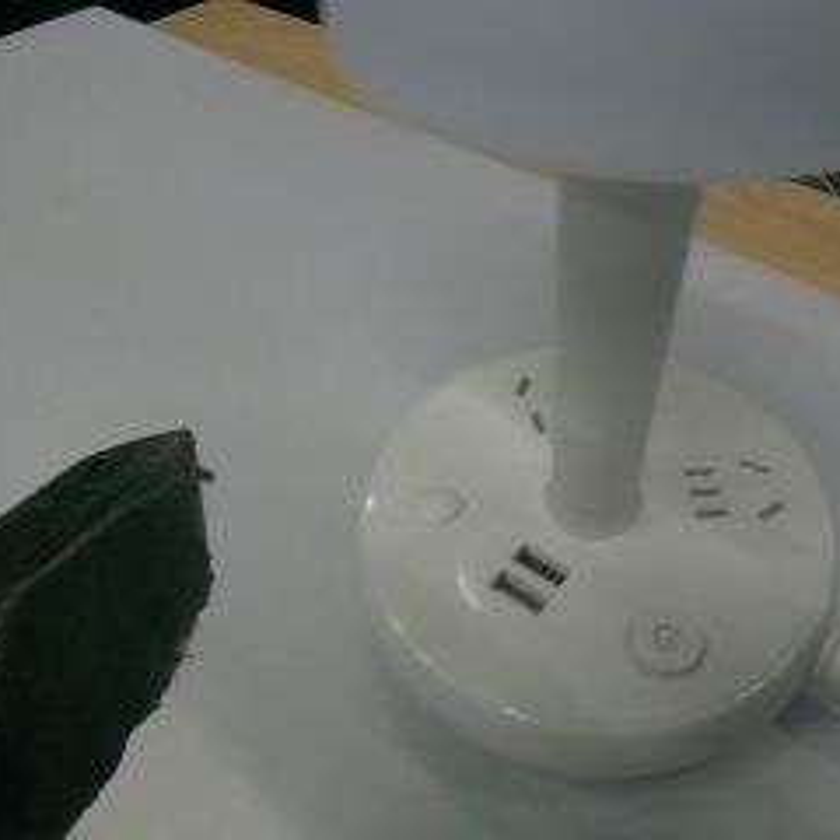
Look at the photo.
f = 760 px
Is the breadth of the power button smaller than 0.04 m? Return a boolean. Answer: true
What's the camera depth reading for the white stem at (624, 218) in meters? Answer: 0.12
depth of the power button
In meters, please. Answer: 0.16
